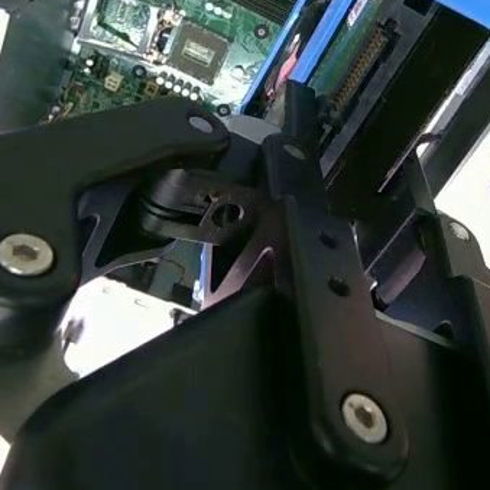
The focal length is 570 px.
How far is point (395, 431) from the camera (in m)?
0.065
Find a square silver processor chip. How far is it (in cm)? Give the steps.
Pixel: (200, 51)
Edges: (174, 42), (221, 64)
Span in the image = √((221 - 174)² + (64 - 42)²) = 52 px
Real span ≈ 4.0 cm
Distance from the camera = focal length × real span / span in the image = 570 × 4.0 / 52 = 43.8 cm
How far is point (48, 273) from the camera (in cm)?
6.8
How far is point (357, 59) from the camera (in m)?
0.134
